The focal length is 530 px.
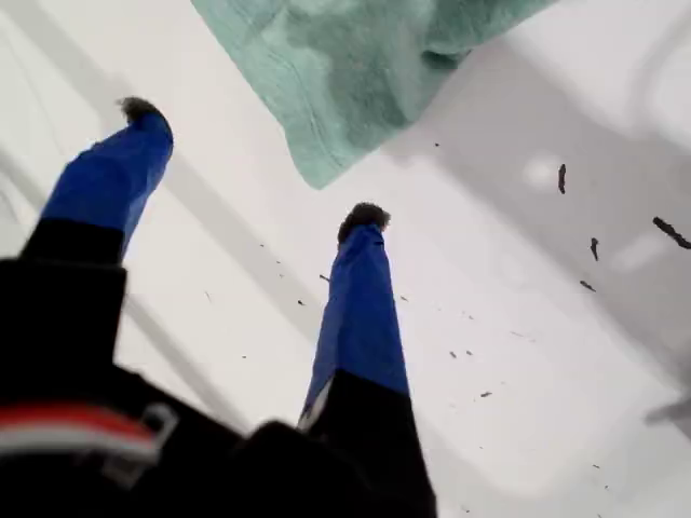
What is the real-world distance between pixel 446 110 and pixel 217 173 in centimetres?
13.8

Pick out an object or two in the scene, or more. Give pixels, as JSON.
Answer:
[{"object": "tshirt", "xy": [356, 65]}]

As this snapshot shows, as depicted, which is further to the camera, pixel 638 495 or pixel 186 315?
pixel 186 315

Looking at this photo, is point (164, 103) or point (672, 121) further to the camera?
point (164, 103)

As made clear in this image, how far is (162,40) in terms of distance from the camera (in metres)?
0.27

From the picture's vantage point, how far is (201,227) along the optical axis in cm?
32.1

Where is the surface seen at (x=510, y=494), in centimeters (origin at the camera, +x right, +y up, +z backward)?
(9.1, -12.8, -28.9)

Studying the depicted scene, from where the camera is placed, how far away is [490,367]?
0.842ft

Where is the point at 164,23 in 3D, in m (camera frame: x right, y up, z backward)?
(-0.086, 0.115, -0.260)

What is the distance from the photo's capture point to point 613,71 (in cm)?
17.3

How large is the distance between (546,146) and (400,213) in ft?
0.23

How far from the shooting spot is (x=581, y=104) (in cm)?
18.3

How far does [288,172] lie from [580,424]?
7.22 inches

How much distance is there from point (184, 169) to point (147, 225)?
0.06 meters

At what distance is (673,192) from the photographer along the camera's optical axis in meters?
0.18

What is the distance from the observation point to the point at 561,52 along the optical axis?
0.18m

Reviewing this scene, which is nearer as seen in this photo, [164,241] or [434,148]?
[434,148]

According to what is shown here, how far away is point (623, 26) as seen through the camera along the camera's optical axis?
0.544ft
